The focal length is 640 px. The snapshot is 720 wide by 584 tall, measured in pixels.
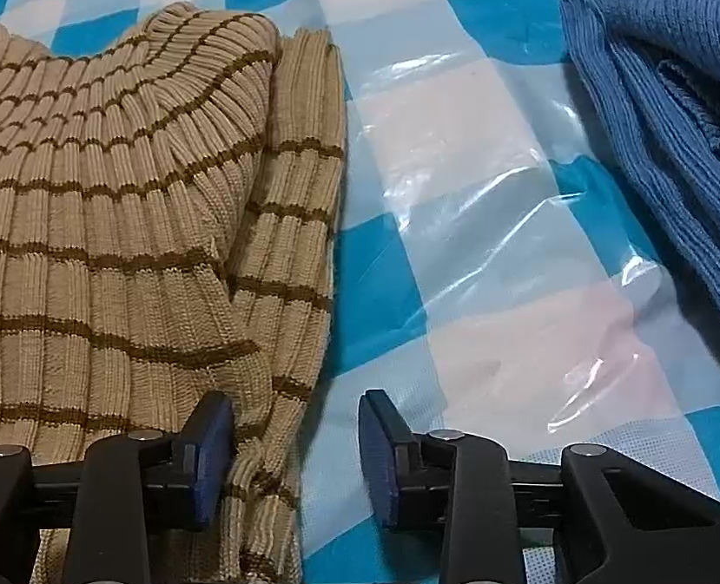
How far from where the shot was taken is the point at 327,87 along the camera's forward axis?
0.233 meters

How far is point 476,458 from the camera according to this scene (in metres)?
0.093

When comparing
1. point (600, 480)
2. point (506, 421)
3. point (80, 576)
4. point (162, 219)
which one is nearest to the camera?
point (80, 576)

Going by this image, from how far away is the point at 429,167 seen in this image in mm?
220

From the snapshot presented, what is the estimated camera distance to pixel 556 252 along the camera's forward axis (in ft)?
0.621

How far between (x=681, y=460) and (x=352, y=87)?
7.33 inches

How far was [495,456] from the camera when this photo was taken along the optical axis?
94 mm

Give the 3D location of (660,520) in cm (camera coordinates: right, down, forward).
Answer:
(4.1, 3.1, 7.8)

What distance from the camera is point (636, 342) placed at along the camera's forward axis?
153mm

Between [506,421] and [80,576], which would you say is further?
[506,421]

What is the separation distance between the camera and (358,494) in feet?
0.469

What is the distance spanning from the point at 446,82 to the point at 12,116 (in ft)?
0.583

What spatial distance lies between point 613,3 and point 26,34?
349 mm

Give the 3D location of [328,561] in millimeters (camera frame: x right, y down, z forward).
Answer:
(-6, 59, 133)

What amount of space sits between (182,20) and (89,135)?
0.260 feet

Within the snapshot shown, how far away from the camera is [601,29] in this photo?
8.92 inches

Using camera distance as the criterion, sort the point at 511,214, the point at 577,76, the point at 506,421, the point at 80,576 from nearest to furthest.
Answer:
the point at 80,576 → the point at 506,421 → the point at 511,214 → the point at 577,76

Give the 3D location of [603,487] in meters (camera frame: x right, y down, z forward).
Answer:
(0.033, 0.027, 0.081)

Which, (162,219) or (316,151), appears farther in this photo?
(316,151)

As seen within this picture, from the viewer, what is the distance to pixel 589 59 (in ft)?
0.719

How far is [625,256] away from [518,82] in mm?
94

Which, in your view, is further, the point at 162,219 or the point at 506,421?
the point at 162,219

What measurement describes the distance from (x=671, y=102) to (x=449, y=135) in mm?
80
